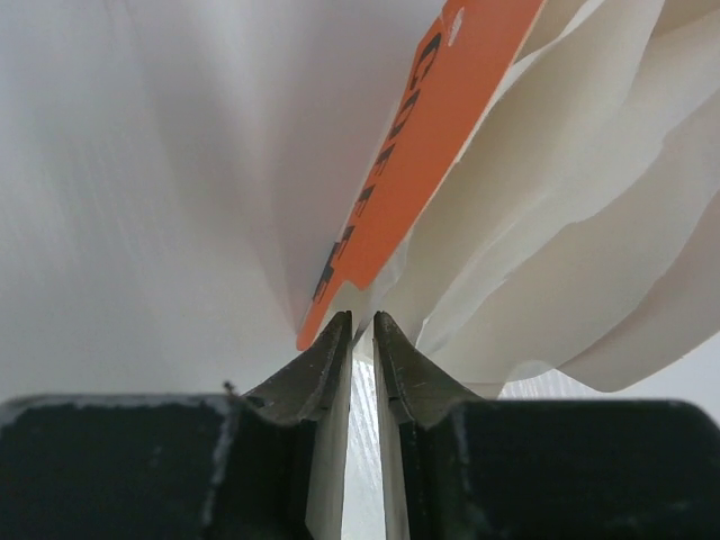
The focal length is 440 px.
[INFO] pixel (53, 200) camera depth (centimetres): 15
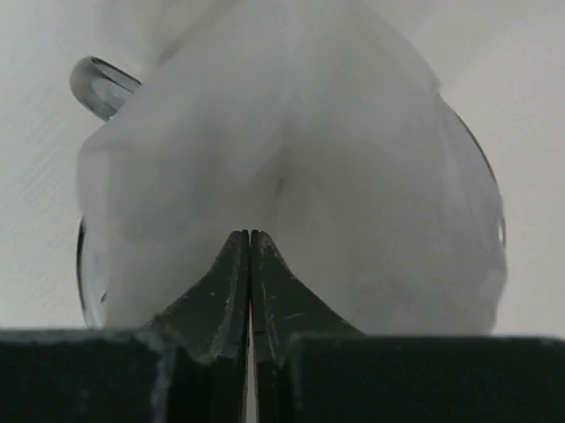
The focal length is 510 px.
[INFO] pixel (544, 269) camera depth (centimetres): 33
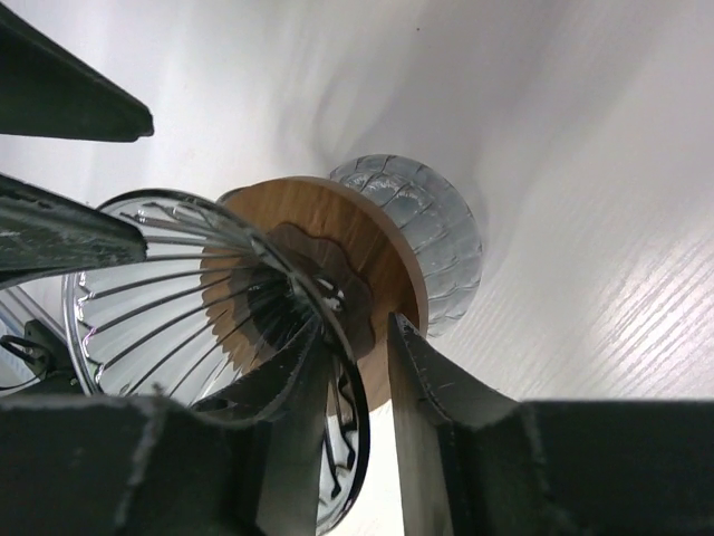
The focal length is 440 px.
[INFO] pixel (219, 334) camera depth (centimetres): 18
